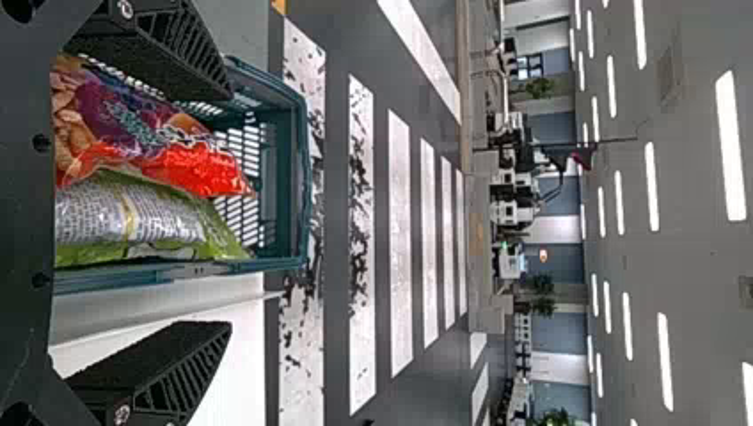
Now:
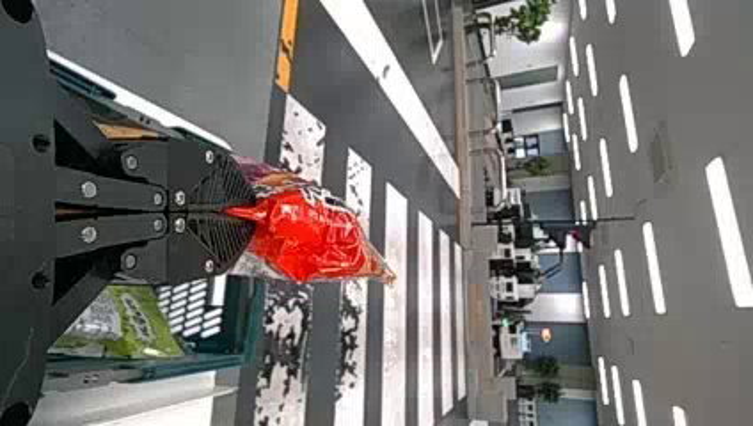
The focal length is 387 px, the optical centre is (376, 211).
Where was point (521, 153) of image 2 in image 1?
[523, 74]
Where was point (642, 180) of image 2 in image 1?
[647, 98]
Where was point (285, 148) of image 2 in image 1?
[286, 77]
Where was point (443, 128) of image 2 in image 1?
[443, 50]
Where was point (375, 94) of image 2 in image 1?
[374, 16]
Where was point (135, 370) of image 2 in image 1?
[225, 265]
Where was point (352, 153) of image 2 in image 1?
[353, 80]
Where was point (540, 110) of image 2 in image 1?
[546, 27]
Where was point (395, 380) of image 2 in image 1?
[402, 299]
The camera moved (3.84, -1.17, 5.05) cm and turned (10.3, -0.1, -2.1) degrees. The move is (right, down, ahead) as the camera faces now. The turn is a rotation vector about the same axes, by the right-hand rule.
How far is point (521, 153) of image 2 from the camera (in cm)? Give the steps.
Match in image 1: (523, 74)
Lens distortion: small
With the camera's turn undone = (523, 74) rotated by (-10.3, 0.1, 2.1) degrees = (521, 153)
Disparity in x = 521 − 521 = 0 px, too small to triangulate
Depth by eye ≈ 1405.1 cm
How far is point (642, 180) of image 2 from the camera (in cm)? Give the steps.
Match in image 1: (647, 98)
Lens distortion: small
With the camera's turn undone = (647, 98) rotated by (-10.3, 0.1, 2.1) degrees = (642, 180)
Disparity in x = 642 − 642 = 0 px, too small to triangulate
Depth by eye ≈ 559.9 cm
